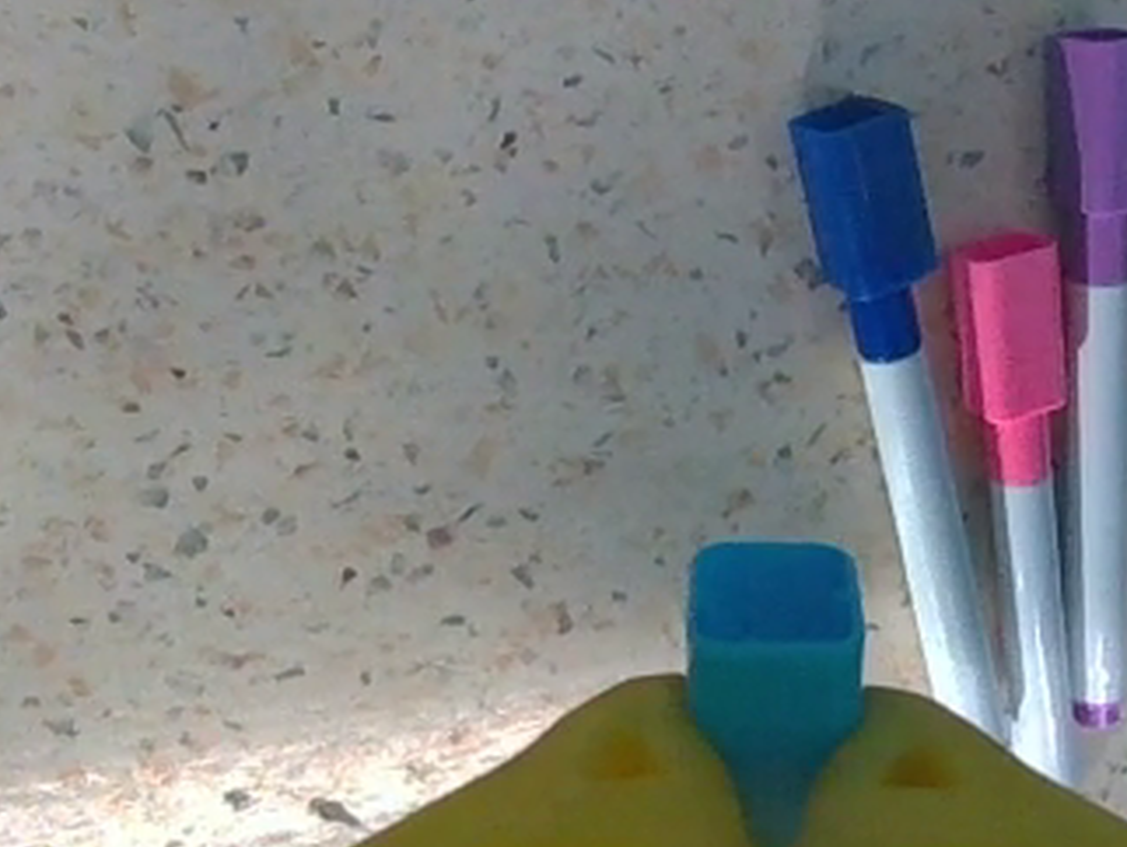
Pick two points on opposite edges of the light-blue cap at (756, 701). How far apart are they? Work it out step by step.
Physical span ≈ 1.1 cm
Endpoints: (691, 701), (862, 701)
Span in pixels = 862 − 691 = 171 px
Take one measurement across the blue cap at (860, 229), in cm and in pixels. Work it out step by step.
Physical span ≈ 1.5 cm
Endpoints: (813, 239), (930, 216)
Span in pixels = √((930 − 813)² + (239 − 216)²) = 119 px
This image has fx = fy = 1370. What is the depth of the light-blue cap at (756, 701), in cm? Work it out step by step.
Distance from the camera = focal length × physical span / span in pixels = 1370 × 1.1 / 171 = 8.8 cm
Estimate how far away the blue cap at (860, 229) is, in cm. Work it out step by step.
Distance from the camera = focal length × physical span / span in pixels = 1370 × 1.5 / 119 = 17.3 cm
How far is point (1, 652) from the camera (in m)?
0.154
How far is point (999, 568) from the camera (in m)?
0.201
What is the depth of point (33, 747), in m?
0.157
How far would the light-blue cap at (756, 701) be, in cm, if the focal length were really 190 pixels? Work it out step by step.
Distance from the camera = focal length × physical span / span in pixels = 190 × 1.1 / 171 = 1.2 cm
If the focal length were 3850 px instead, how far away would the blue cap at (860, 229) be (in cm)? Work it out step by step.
Distance from the camera = focal length × physical span / span in pixels = 3850 × 1.5 / 119 = 48.5 cm
